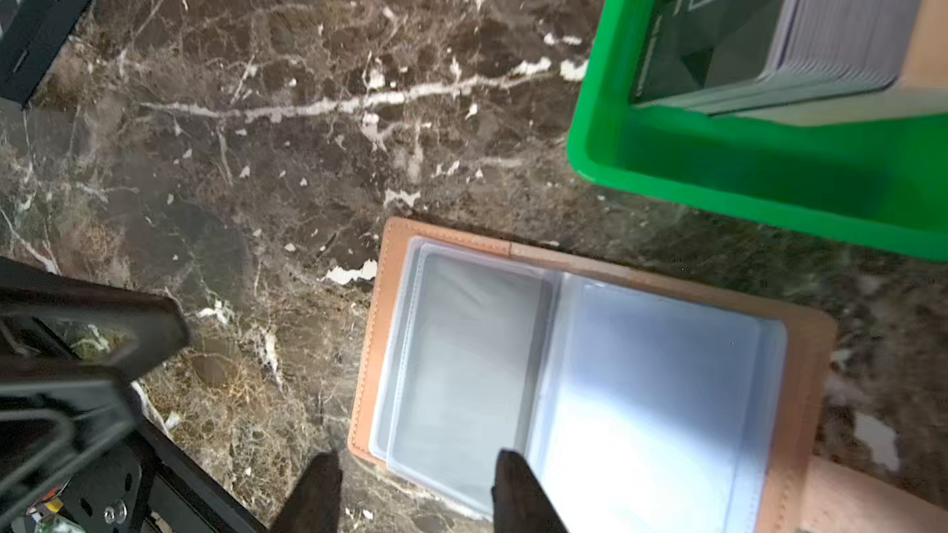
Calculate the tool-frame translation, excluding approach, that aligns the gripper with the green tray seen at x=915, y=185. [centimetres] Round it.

right: 15 centimetres and up: 4 centimetres

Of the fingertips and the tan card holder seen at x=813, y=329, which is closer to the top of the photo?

the tan card holder seen at x=813, y=329

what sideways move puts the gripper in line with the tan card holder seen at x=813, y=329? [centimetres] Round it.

right: 13 centimetres

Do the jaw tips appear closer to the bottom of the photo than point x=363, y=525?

no

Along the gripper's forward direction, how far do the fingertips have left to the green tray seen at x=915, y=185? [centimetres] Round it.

approximately 6 centimetres

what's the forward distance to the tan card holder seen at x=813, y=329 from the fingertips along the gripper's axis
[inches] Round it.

approximately 2 inches

